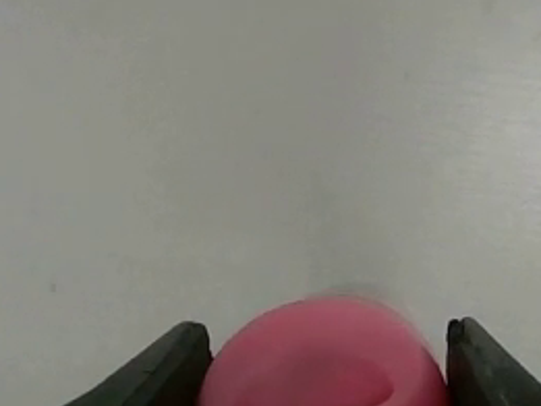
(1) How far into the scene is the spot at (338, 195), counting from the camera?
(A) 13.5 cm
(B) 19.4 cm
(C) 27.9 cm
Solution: (C) 27.9 cm
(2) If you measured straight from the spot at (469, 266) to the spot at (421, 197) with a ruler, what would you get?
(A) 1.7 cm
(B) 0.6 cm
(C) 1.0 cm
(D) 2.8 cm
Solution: (D) 2.8 cm
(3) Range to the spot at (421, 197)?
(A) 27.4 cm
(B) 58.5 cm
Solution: (A) 27.4 cm
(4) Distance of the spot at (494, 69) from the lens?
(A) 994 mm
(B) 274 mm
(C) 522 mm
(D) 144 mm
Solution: (B) 274 mm
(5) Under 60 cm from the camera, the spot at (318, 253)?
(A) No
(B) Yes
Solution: (B) Yes
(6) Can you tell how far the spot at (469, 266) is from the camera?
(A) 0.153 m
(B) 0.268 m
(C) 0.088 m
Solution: (B) 0.268 m
